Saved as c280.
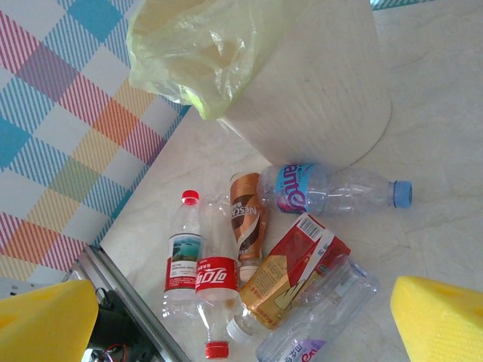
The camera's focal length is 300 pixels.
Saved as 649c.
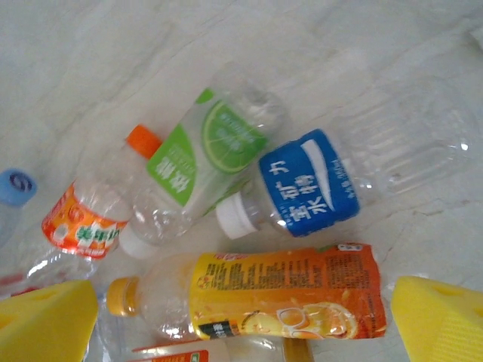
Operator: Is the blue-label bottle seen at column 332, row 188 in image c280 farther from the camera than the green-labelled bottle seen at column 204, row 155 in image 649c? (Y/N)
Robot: Y
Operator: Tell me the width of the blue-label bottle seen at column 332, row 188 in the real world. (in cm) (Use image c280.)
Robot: 5.9
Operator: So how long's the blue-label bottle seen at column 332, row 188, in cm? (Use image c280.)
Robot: 19.3
